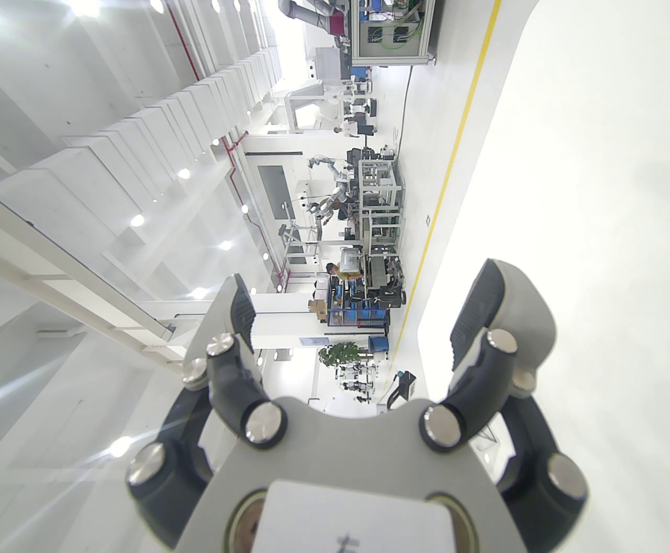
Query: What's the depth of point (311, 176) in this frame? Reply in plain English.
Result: The z-distance from the camera to point (311, 176) is 21.9 feet.
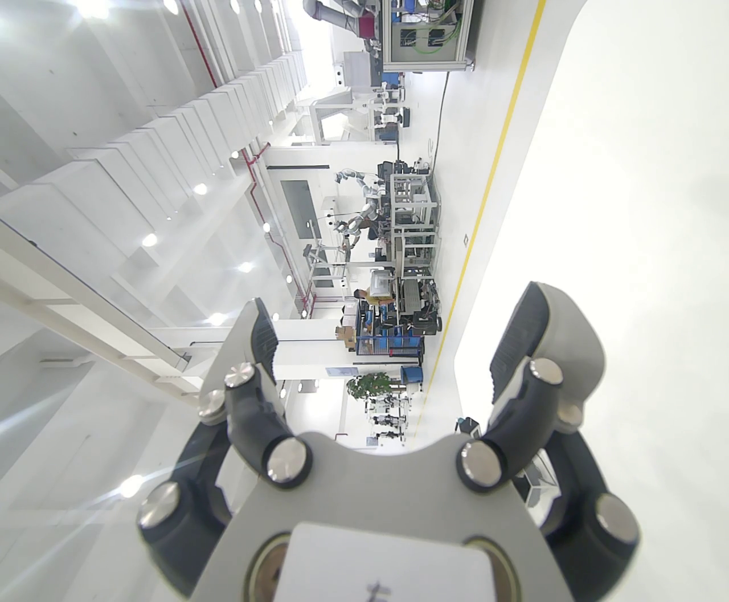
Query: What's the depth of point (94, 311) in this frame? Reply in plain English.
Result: The z-distance from the camera to point (94, 311) is 9.7 feet.
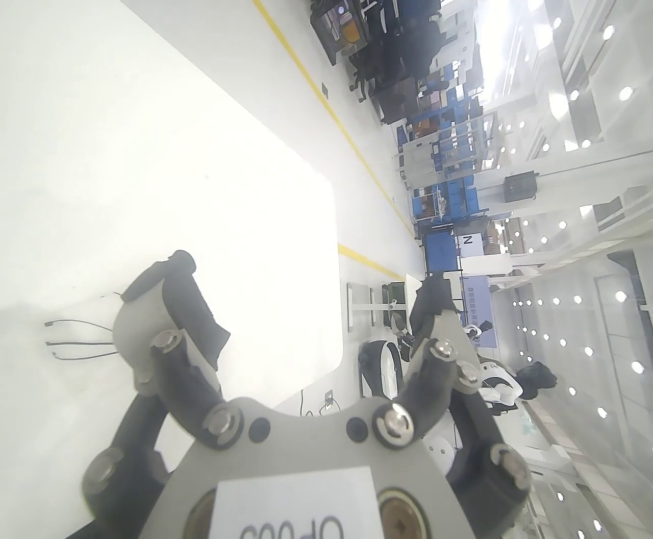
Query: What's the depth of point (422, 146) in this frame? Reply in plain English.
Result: The z-distance from the camera to point (422, 146) is 16.3 feet.
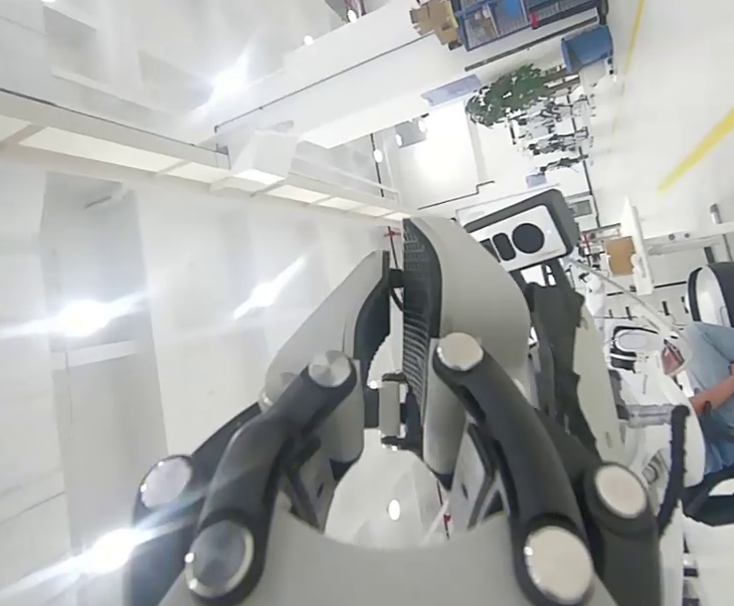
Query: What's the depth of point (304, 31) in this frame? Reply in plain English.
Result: The z-distance from the camera to point (304, 31) is 21.0 feet.
